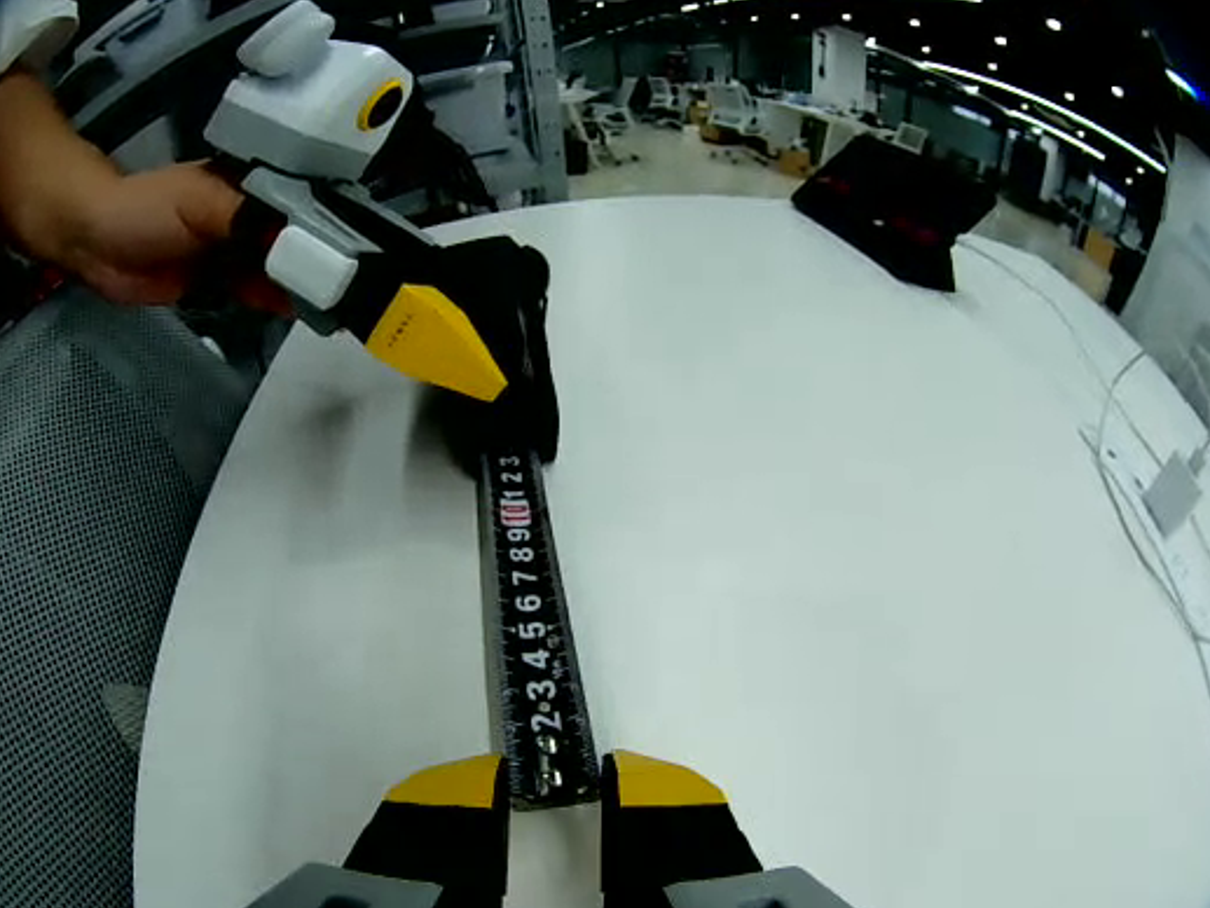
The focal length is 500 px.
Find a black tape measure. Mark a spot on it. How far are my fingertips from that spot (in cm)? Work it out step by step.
Where the fingertips would meet: at (570, 733), depth ~ 12.5 cm
Black tape measure: at (532, 649), depth ~ 13.2 cm
Ahead = object depth - fingertip depth = 13.2 - 12.5 = 0.7 cm
Right of the fingertips ~ -1.0 cm
Down from the fingertips ~ -2.3 cm
Distance = sqrt(ahead**2 + right**2 + down**2) = sqrt(0.7**2 + (-1.0)**2 + (-2.3)**2) = 2.6 cm
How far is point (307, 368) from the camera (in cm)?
29.1
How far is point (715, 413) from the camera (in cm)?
22.6
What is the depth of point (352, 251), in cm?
14.4
